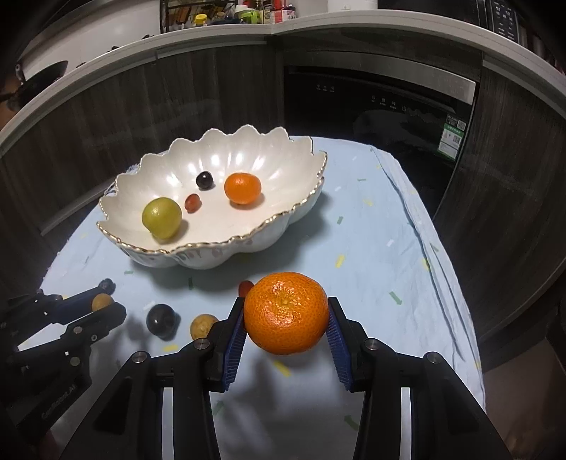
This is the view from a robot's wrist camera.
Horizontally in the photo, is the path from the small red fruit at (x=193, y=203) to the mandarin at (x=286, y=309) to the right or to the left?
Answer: right
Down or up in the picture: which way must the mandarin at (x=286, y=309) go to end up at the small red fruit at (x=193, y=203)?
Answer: up
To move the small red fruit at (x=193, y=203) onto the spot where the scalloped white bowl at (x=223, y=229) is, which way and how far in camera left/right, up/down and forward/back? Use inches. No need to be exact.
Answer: 2 inches right, 1 inch down, 1 inch back
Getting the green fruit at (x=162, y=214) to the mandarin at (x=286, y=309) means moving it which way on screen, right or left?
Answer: right
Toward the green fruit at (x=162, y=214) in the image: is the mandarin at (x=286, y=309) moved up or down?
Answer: up
